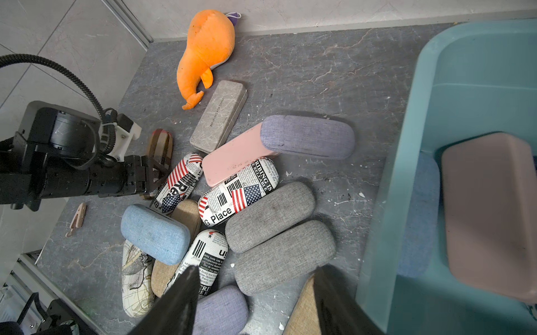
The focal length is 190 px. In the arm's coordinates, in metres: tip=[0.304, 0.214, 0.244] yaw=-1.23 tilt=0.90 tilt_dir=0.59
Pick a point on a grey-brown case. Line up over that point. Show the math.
Grey-brown case: pixel (217, 121)
Going straight down, the gripper lands at: (300, 260)
Error right in the image ≈ -0.157 m
Error up in the image ≈ 0.254 m
Image right, in the arm's axes = (cos(yaw), sin(yaw)) = (cos(-1.23), sin(-1.23)) = (0.334, -0.942)
Image up, in the arm's axes = (-sin(yaw), cos(yaw)) = (0.942, 0.334)
Move = error right × image right + error up × image up = -0.157 × (0.334, -0.942) + 0.254 × (0.942, 0.334) = (0.187, 0.233) m
Target = tip + move = (0.304, 0.214) + (0.187, 0.233) = (0.491, 0.447) m
Distance to move = √(0.187² + 0.233²) = 0.299 m
Lined up before moving (within 0.02 m)? 0.299 ≥ 0.02, so no
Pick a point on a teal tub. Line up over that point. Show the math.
Teal tub: pixel (472, 97)
Going straight down, the gripper lands at: (300, 260)
Error right in the image ≈ 0.199 m
Error up in the image ≈ 0.150 m
Image right, in the arm's axes = (cos(yaw), sin(yaw)) = (cos(-1.23), sin(-1.23)) = (0.334, -0.942)
Image up, in the arm's axes = (-sin(yaw), cos(yaw)) = (0.942, 0.334)
Move = error right × image right + error up × image up = 0.199 × (0.334, -0.942) + 0.150 × (0.942, 0.334) = (0.208, -0.137) m
Target = tip + move = (0.304, 0.214) + (0.208, -0.137) = (0.512, 0.077) m
Distance to move = √(0.208² + (-0.137)²) = 0.249 m
Lined up before moving (within 0.02 m)? 0.249 ≥ 0.02, so no
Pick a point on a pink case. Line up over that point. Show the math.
Pink case: pixel (230, 158)
Going straight down, the gripper lands at: (300, 260)
Error right in the image ≈ -0.121 m
Error up in the image ≈ 0.167 m
Image right, in the arm's axes = (cos(yaw), sin(yaw)) = (cos(-1.23), sin(-1.23)) = (0.334, -0.942)
Image up, in the arm's axes = (-sin(yaw), cos(yaw)) = (0.942, 0.334)
Move = error right × image right + error up × image up = -0.121 × (0.334, -0.942) + 0.167 × (0.942, 0.334) = (0.117, 0.170) m
Target = tip + move = (0.304, 0.214) + (0.117, 0.170) = (0.421, 0.384) m
Distance to move = √(0.117² + 0.170²) = 0.206 m
Lined up before moving (within 0.02 m)? 0.206 ≥ 0.02, so no
